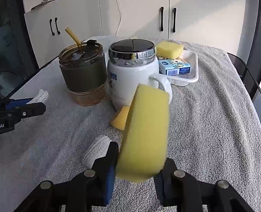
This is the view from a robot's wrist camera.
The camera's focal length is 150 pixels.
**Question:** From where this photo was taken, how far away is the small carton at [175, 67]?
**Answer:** 13.6 inches

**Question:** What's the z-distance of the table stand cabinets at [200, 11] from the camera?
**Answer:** 21.1 inches

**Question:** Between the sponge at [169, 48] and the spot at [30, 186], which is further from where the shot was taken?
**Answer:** the sponge at [169, 48]

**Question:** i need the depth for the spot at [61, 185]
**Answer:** 2.8 inches

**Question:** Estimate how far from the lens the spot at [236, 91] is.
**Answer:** 12.1 inches

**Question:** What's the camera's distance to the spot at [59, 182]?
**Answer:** 6.9 inches

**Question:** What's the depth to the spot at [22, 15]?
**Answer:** 32.6 inches

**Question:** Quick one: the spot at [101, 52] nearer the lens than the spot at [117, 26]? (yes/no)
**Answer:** yes

